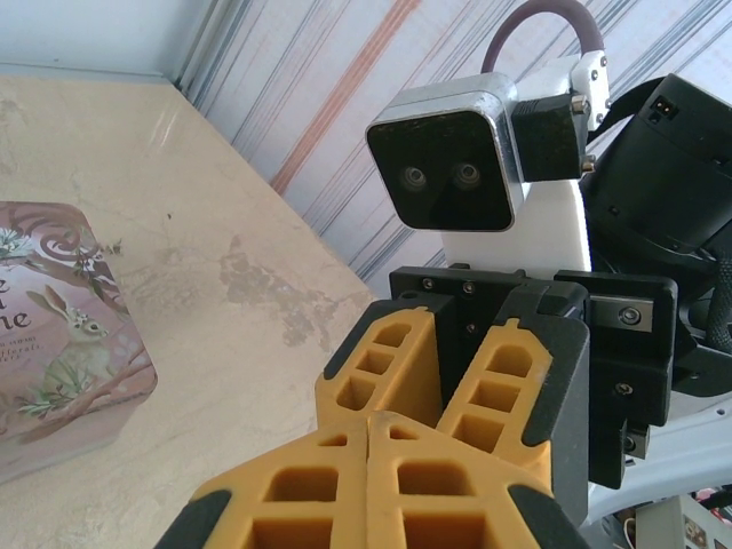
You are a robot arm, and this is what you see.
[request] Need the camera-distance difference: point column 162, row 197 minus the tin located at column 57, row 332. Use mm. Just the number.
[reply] 270
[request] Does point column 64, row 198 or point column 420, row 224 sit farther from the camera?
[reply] point column 64, row 198
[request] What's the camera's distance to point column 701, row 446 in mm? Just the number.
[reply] 365
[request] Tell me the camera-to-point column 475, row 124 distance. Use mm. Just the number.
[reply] 119
